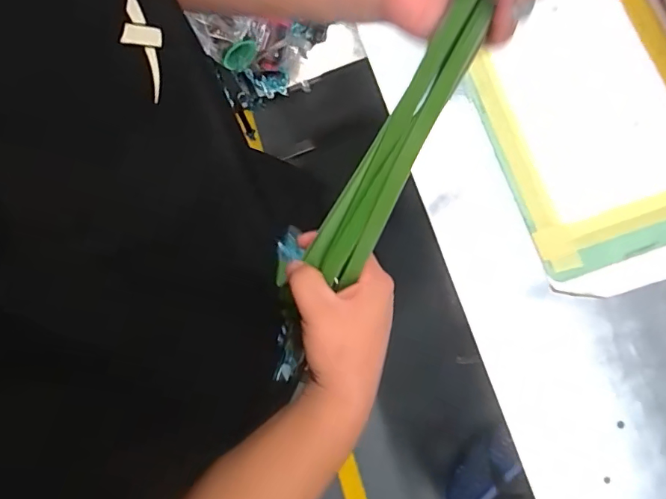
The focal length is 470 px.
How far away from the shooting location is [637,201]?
62.4 cm

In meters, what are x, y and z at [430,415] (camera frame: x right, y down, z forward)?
(0.298, 0.507, 1.429)

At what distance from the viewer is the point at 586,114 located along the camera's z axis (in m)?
0.68

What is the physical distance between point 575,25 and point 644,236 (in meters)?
0.34

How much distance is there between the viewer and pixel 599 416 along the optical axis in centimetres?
57.1

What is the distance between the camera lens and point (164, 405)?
0.36 metres

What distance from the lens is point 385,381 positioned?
1526mm

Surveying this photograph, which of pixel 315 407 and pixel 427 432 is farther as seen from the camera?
pixel 427 432

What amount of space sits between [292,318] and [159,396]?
0.12m

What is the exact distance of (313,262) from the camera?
36.8 centimetres

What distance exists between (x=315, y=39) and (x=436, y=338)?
0.93 meters

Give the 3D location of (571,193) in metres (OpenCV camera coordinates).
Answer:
(0.346, -0.082, 0.662)

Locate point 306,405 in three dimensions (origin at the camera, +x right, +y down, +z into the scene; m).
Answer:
(-0.019, 0.116, 0.355)

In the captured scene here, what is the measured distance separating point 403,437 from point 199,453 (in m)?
1.21

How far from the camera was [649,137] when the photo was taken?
0.65 meters

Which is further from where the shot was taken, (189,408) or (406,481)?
(406,481)

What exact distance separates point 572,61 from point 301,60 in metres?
0.52

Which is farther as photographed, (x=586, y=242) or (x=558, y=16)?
(x=558, y=16)

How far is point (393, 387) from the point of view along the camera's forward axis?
150.8 cm

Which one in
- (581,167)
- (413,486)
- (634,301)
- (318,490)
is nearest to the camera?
(318,490)

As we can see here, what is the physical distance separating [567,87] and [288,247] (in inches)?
20.17

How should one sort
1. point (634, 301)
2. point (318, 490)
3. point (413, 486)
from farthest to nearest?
point (413, 486) > point (634, 301) > point (318, 490)

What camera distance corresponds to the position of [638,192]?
0.63 m
